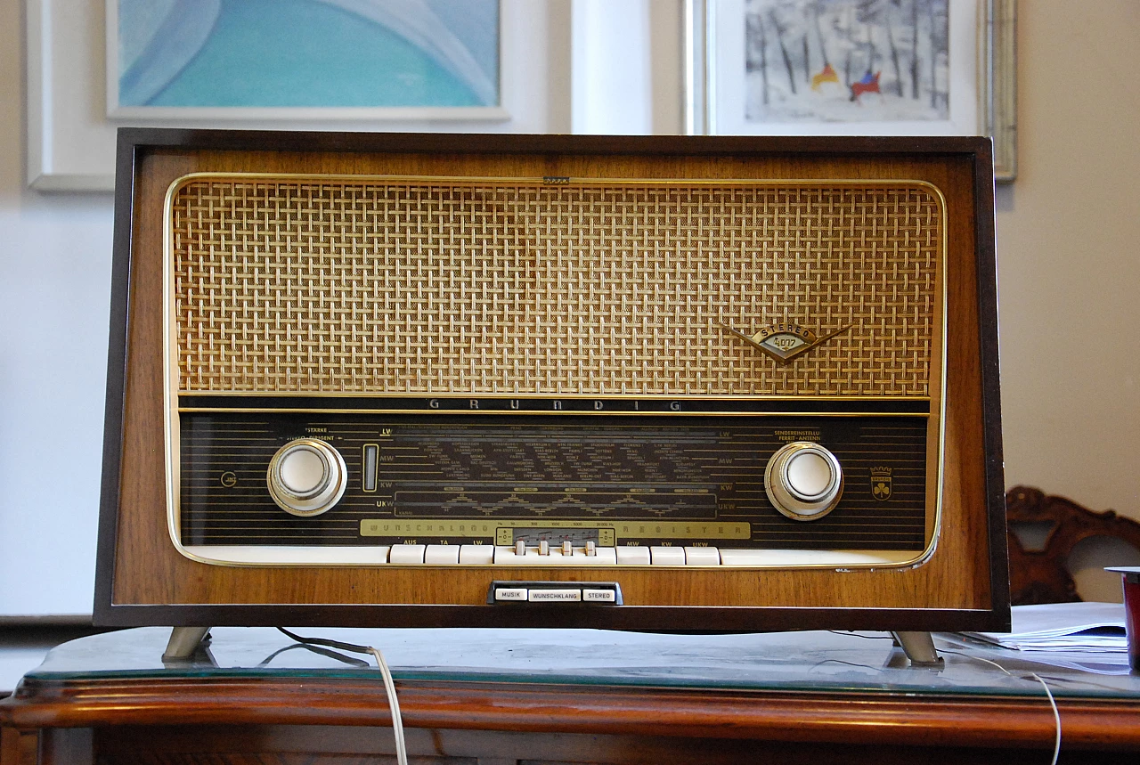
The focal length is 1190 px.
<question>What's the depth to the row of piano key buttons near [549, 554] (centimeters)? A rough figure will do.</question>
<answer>82 cm</answer>
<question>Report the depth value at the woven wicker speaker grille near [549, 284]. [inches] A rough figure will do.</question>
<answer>33 in</answer>
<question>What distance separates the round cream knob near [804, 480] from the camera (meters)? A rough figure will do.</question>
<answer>0.82 m</answer>
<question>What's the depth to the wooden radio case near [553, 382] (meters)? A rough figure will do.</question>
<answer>0.84 m</answer>
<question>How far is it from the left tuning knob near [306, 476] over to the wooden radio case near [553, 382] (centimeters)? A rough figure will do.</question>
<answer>18 cm</answer>
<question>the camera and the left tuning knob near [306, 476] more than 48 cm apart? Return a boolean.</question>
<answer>true</answer>
